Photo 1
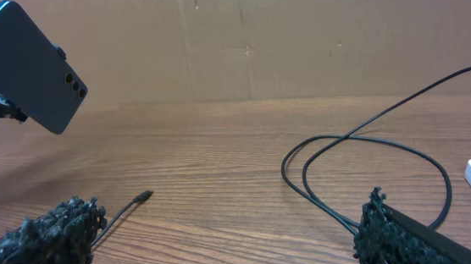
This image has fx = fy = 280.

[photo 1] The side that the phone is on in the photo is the left.
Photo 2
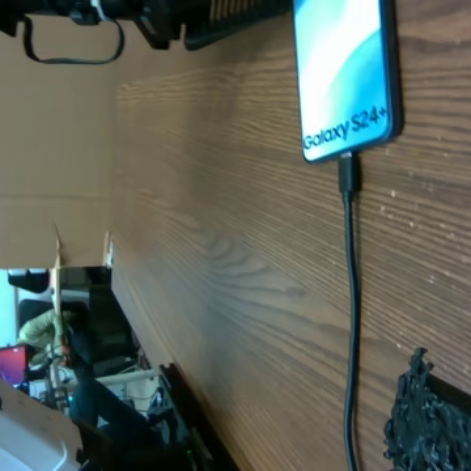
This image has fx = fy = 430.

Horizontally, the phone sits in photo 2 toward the right.
